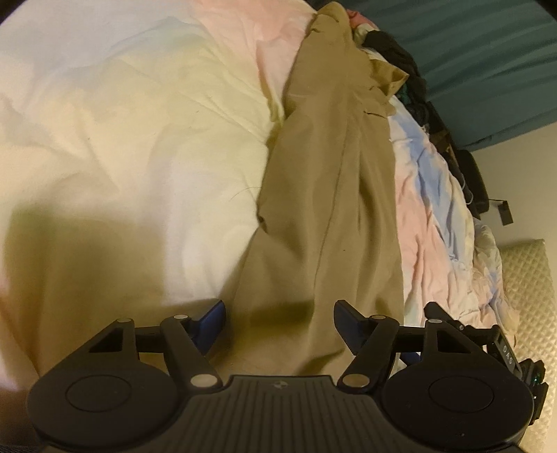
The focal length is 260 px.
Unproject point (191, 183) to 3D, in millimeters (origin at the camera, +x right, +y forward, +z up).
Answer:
(-59, 161, 39)

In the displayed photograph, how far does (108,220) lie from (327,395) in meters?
0.135

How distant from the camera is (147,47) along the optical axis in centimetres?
15.1

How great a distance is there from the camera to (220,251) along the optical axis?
0.166 m

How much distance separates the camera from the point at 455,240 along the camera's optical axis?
0.589 metres

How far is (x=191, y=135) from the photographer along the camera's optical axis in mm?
167

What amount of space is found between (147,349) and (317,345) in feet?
0.427

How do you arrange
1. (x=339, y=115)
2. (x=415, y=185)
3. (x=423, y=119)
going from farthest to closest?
(x=423, y=119), (x=415, y=185), (x=339, y=115)

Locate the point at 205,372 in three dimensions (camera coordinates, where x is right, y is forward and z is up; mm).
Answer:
(-21, 64, -36)

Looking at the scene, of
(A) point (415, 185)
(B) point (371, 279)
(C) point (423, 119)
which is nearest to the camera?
(B) point (371, 279)

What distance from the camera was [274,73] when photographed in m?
0.253

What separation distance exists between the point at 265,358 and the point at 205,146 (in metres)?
0.151

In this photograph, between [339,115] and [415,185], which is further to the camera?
[415,185]

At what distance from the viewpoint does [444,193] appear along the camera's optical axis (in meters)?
0.635

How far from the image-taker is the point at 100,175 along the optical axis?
12.0 centimetres

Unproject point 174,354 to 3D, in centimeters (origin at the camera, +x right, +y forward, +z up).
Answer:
(-3.3, 7.1, -3.5)

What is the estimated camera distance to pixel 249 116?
8.27 inches

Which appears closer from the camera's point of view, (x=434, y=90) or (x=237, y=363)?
(x=237, y=363)

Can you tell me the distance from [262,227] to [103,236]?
11.1 centimetres

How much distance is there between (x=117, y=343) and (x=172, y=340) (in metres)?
0.024

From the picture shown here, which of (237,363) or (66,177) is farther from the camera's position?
(237,363)

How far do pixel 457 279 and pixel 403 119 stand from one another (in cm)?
41.9

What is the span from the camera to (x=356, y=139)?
0.974 ft
